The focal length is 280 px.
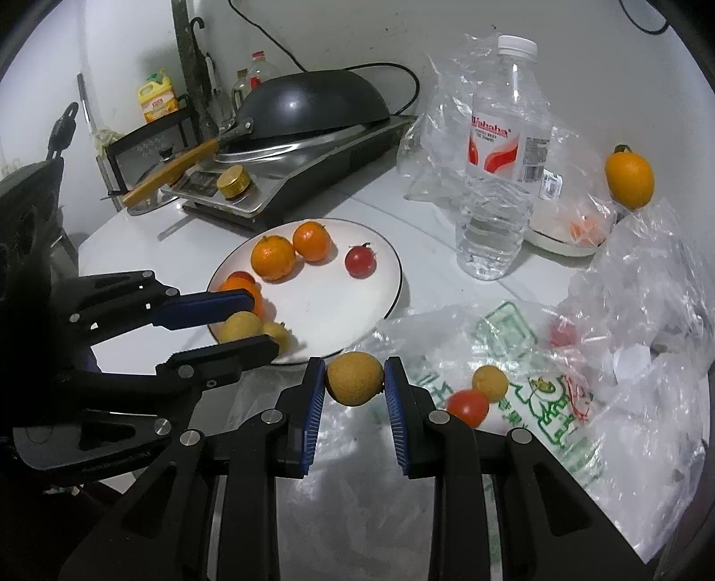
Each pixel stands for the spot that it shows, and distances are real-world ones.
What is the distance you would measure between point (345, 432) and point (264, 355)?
0.08 metres

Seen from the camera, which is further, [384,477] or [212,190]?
[212,190]

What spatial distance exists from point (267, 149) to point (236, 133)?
0.328ft

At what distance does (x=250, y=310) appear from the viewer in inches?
6.09

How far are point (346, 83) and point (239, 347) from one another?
0.45 m

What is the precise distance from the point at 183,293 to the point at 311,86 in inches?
14.21

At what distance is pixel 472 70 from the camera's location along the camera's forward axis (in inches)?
7.90

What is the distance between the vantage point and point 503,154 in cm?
16.3

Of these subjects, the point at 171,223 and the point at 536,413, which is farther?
the point at 171,223

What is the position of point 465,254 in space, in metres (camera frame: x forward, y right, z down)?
(0.251, 0.109, -0.037)

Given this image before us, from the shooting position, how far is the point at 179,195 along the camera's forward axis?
1.183ft

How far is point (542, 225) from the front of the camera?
24.4cm

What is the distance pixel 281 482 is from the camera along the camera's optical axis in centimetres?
14.2

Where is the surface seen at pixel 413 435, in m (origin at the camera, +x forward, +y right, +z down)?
(0.073, 0.018, 0.043)

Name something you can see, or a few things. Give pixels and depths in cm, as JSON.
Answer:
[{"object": "small dish", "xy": [563, 244], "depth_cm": 23.4}]

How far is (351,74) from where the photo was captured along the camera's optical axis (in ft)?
1.25

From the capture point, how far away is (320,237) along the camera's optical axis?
25.9 cm

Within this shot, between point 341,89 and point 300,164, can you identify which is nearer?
point 300,164
